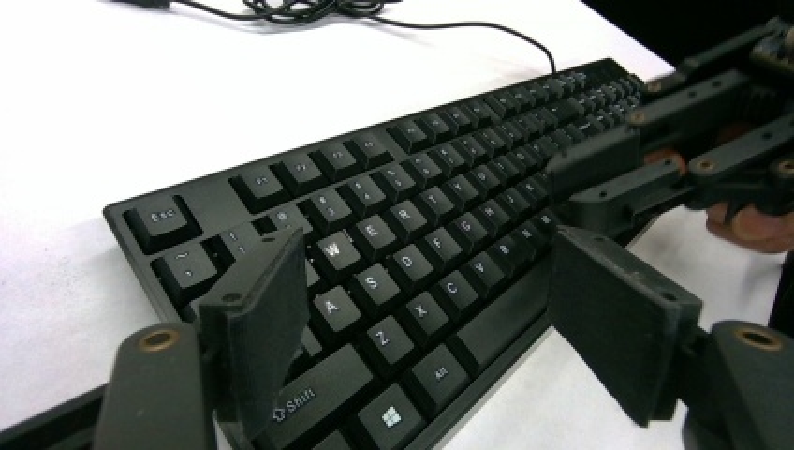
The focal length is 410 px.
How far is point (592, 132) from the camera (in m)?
0.281
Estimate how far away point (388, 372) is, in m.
0.136
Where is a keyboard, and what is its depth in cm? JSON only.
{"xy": [412, 195], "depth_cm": 19.1}
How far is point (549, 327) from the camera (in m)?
0.191
